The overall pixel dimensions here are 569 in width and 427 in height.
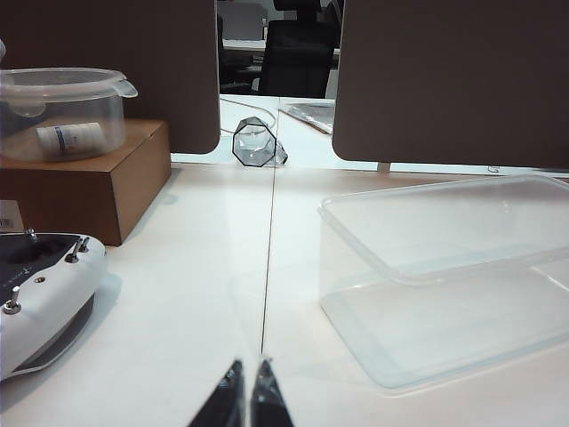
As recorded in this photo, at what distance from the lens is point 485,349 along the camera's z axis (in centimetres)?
34.9

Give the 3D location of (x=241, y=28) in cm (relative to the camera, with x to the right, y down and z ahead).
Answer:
(-38.9, -143.4, 311.6)

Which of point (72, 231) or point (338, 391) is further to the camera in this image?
point (72, 231)

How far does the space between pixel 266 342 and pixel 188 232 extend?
0.707 feet

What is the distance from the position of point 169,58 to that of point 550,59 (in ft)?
1.99

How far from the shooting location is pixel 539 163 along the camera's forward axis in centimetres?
71.5

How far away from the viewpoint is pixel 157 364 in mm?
319

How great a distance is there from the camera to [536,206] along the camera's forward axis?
0.43 m

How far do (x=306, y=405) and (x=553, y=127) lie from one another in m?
0.65

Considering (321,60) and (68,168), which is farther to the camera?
(321,60)

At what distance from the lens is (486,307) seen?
1.249ft

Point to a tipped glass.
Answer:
[257, 144]

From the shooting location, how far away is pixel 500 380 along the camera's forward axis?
321 mm

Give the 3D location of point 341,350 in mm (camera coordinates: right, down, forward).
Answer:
(42, 115, 341)

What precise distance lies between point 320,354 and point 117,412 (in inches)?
6.13

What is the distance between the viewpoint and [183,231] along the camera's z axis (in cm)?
51.1

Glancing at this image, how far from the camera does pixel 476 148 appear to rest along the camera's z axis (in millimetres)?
708

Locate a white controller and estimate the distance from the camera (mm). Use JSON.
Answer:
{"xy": [41, 299], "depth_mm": 291}

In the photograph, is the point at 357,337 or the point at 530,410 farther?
the point at 357,337

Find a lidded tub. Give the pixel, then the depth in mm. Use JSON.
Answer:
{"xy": [63, 110], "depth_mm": 447}

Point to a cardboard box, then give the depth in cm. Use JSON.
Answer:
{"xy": [85, 187], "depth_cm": 46.4}
